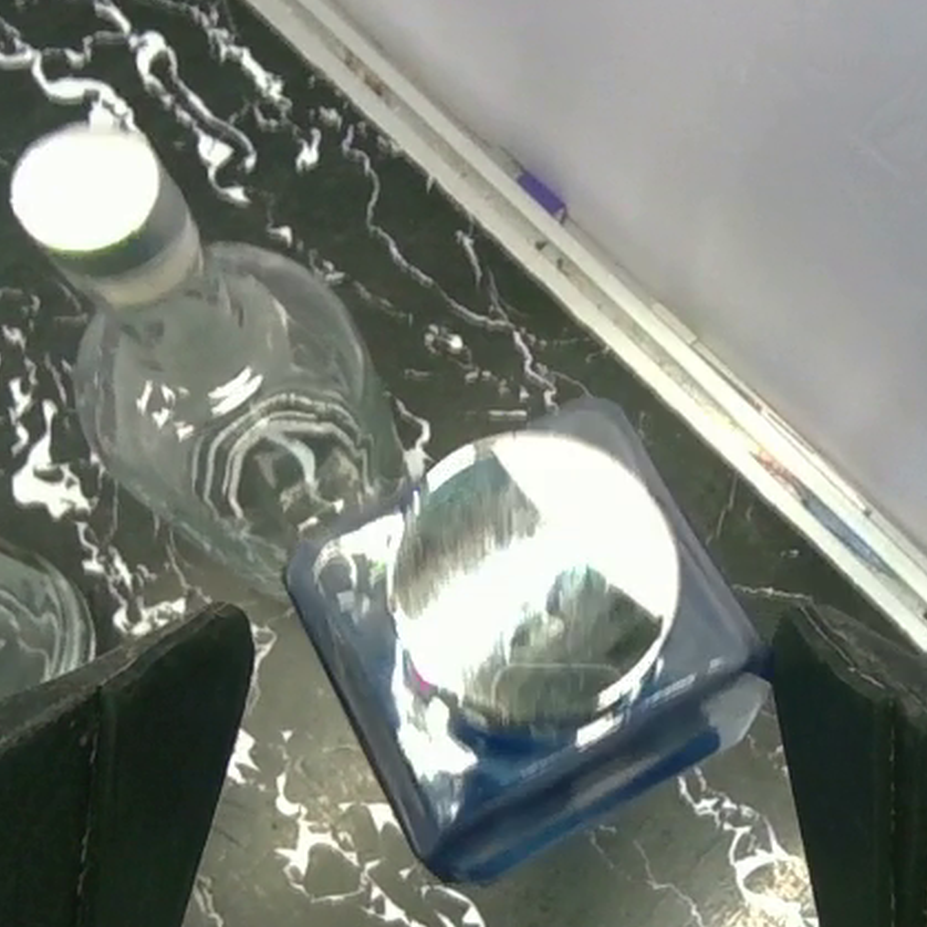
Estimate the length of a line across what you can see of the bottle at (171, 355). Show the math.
Real size ~ 8.4 cm
Edge pixels: (86, 433), (281, 256)
Apparent size = sqrt((281 - 86)**2 + (433 - 256)**2) = 263 px
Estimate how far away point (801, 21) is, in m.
0.302
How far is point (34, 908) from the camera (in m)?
0.087
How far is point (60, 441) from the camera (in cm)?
43.8
